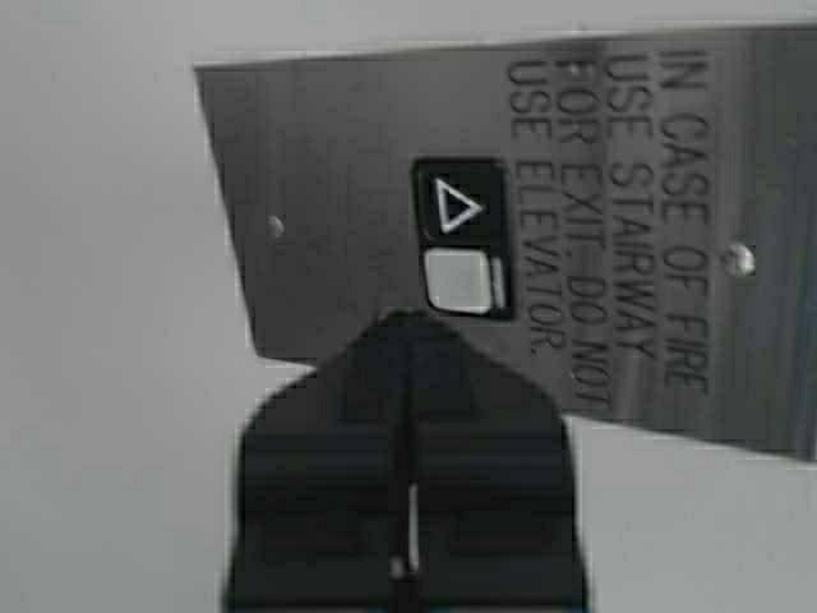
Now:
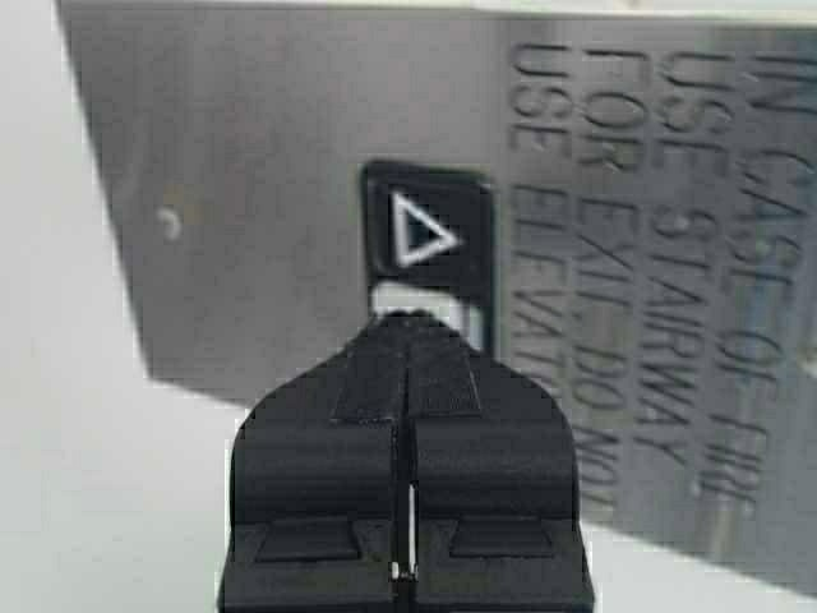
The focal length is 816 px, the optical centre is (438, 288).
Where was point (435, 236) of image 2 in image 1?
[466, 207]
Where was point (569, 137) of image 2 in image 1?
[551, 124]
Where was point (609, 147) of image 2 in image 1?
[577, 127]
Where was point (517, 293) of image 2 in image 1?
[526, 242]
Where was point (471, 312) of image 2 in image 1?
[495, 262]
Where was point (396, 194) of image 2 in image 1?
[437, 179]
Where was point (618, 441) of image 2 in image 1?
[607, 347]
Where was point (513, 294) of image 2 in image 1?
[523, 244]
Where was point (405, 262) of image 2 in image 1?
[446, 229]
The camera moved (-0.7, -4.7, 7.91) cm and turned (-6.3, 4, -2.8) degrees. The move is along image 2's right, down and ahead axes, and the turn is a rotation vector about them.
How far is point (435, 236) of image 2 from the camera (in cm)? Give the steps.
Same point in image 1: (466, 207)
Lens distortion: small
Without the rotation = (466, 207) rotated by (6.3, -4, 2.8) degrees = (415, 115)
Shift in y = 115 − 236 = -121 px
Pixels from centre = 115 − 288 = -173 px
Depth = (focal length × move down − pixels from centre × move ahead) ÷ shift = (816 × (-4.7) − (-173) × 7.91) ÷ (-121) = (-3835.2 − (-1368.43)) ÷ (-121) = -2466.77 ÷ (-121) = 20.4 cm
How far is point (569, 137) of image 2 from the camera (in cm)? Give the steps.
Same point in image 1: (551, 124)
Lens distortion: small
Without the rotation = (551, 124) rotated by (6.3, -4, 2.8) degrees = (506, 34)
Shift in y = 34 − 137 = -103 px
Pixels from centre = 34 − 288 = -254 px
Depth = (focal length × move down − pixels from centre × move ahead) ÷ shift = (816 × (-4.7) − (-254) × 7.91) ÷ (-103) = (-3835.2 − (-2009.14)) ÷ (-103) = -1826.06 ÷ (-103) = 17.7 cm
